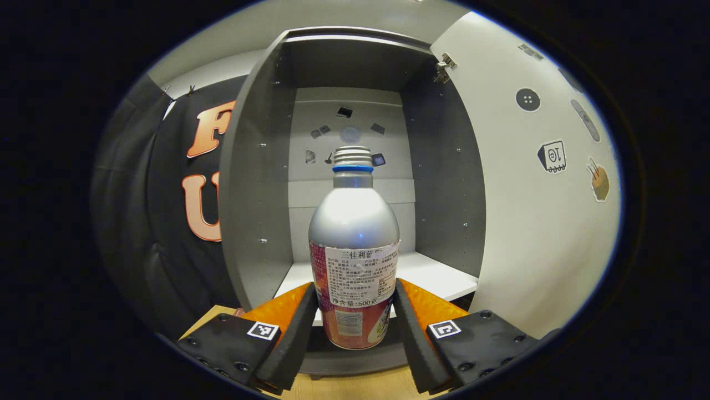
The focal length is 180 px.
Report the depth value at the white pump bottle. I don't see a white pump bottle.
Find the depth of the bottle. Close to 4 in.
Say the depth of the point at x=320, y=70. About 16 in.
